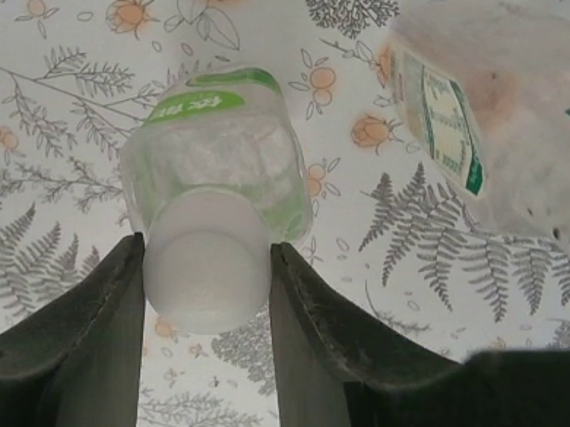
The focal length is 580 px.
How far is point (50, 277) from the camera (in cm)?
35.9
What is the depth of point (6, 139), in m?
0.326
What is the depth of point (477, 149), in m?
0.179
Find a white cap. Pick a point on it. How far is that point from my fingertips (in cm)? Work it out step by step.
Where the fingertips would meet: at (209, 250), depth ≈ 14.9 cm
White cap: at (205, 266), depth ≈ 13.5 cm
Ahead = object depth − fingertip depth = 13.5 − 14.9 = -1.4 cm
Right of the fingertips ≈ -0.1 cm
Down from the fingertips ≈ 0.2 cm
Total distance = √(ahead² + right² + down²) = √((-1.4)² + (-0.1)² + 0.2²) = 1.4 cm
